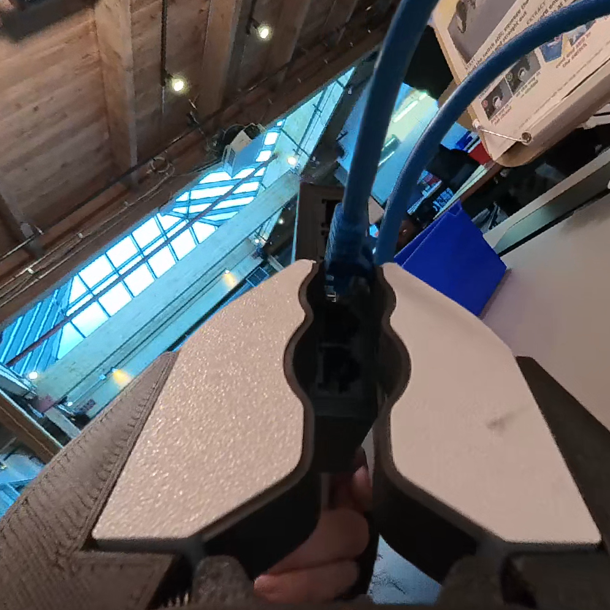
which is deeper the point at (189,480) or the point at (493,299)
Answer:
the point at (493,299)
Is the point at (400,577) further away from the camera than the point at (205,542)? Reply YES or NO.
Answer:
YES
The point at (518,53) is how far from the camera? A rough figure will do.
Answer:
about 12cm
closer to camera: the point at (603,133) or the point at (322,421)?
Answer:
the point at (322,421)
